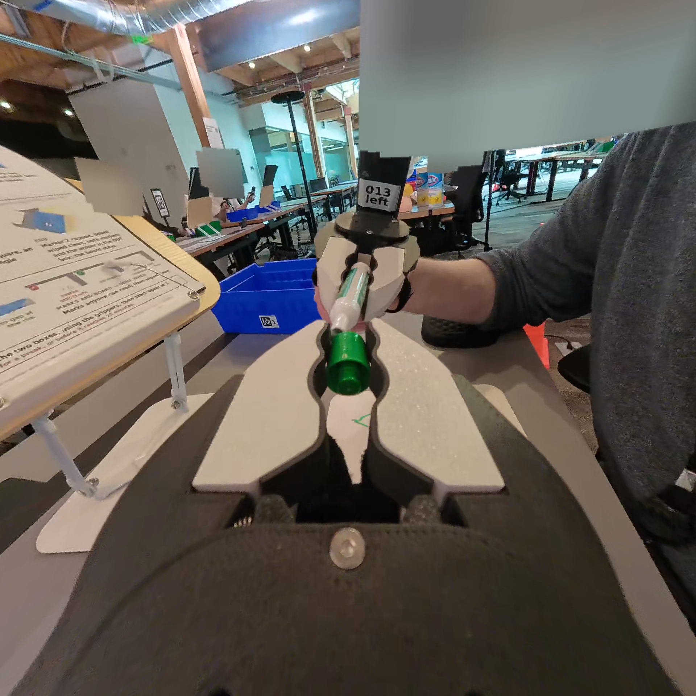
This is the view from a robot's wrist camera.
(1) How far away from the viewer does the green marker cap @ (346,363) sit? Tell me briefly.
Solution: 10.9 cm.
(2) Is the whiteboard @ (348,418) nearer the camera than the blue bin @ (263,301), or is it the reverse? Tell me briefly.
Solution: The whiteboard.
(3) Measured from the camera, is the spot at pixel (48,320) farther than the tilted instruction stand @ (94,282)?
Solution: no
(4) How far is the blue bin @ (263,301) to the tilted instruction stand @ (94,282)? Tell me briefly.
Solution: Straight line: 29.0 cm.
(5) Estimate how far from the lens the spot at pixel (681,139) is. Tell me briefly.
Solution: Looks like 21.7 cm.
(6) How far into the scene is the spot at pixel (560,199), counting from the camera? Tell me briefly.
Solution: I'd estimate 476.4 cm.
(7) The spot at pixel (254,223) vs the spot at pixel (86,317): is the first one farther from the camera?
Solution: yes
